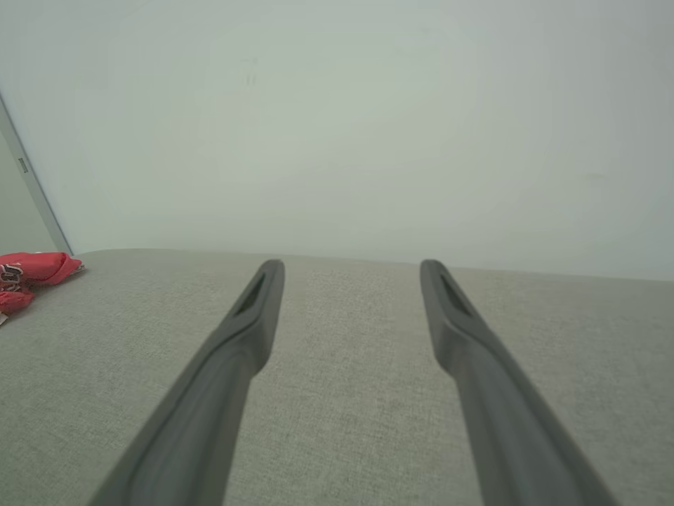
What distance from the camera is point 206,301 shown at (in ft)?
1.32

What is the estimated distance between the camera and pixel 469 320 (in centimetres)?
8.0

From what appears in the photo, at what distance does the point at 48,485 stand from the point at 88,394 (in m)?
0.08

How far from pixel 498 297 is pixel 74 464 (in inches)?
15.04

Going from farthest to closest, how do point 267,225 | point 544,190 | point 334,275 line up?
1. point 267,225
2. point 544,190
3. point 334,275

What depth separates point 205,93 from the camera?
0.64 metres

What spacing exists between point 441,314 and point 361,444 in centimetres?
17.4

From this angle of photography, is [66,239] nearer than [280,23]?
No

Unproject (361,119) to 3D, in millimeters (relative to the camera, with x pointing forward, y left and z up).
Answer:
(562, -42, 222)

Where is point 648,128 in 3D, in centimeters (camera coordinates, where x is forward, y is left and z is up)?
(43.6, -42.7, 17.1)

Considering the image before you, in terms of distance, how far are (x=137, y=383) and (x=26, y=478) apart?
90 mm

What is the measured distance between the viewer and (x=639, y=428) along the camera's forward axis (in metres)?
0.20

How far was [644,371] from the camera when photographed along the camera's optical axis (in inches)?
9.52

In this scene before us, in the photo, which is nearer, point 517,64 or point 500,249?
point 517,64

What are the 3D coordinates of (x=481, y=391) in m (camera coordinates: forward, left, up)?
(0.067, -0.029, -0.028)

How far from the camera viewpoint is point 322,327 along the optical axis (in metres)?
0.33

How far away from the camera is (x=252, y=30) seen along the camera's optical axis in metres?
0.56

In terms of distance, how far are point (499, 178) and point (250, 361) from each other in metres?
0.55

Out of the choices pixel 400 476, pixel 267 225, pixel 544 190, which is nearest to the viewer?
pixel 400 476

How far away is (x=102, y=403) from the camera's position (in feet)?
0.91

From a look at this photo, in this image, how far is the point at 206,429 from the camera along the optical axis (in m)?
0.06

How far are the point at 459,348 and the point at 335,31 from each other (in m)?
0.57

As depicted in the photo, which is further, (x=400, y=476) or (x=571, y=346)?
(x=571, y=346)
